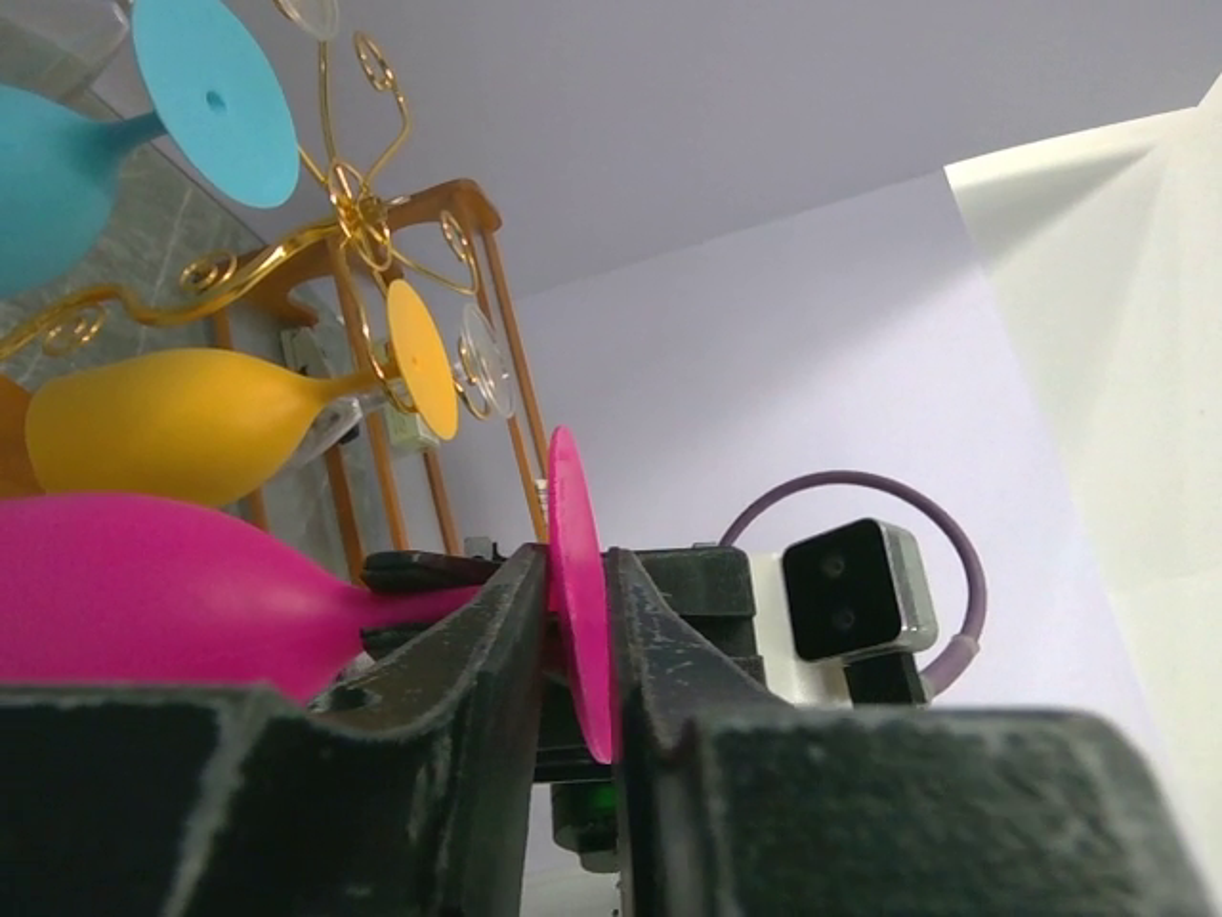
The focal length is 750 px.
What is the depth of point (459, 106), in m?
0.792
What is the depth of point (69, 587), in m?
0.143
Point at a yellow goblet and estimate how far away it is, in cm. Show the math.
Position in the image: (180, 425)
Edges: (222, 351), (259, 483)
Span in pixels = √((259 − 222)² + (483 − 351)²) = 137 px
Real span ≈ 6.1 cm
Distance = focal length × real span ÷ span in pixels = 750 × 6.1 ÷ 137 = 33.4 cm
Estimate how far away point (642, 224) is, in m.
1.020
